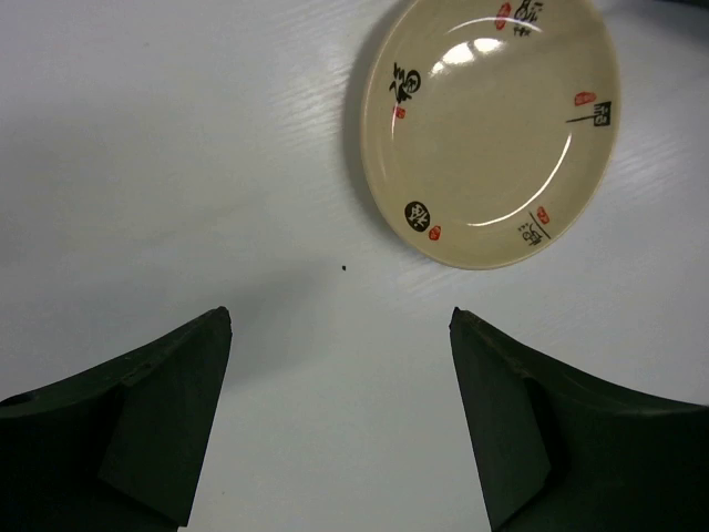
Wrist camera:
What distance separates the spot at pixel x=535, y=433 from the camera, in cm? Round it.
8 cm

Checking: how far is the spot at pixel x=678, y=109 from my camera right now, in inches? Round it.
11 in

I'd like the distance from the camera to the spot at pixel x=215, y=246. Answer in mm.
217 mm

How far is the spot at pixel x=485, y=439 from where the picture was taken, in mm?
113 mm

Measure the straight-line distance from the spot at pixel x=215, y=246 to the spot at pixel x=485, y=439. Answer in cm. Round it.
16 cm

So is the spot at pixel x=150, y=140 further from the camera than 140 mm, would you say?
yes

